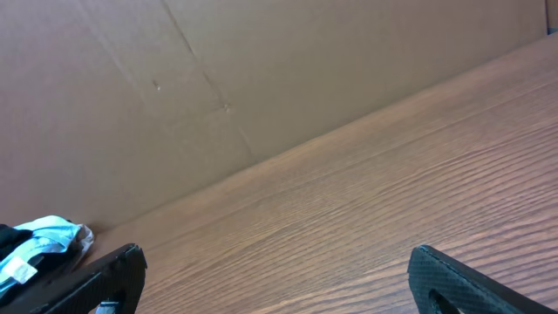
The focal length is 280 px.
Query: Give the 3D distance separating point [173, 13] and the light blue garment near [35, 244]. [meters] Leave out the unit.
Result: 0.516
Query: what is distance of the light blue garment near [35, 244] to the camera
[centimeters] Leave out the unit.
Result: 53.9
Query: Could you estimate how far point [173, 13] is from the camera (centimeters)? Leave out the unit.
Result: 53.0
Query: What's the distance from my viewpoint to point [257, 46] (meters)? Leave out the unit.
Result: 0.564
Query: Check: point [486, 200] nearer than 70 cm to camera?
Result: yes
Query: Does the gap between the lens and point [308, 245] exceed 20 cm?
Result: yes
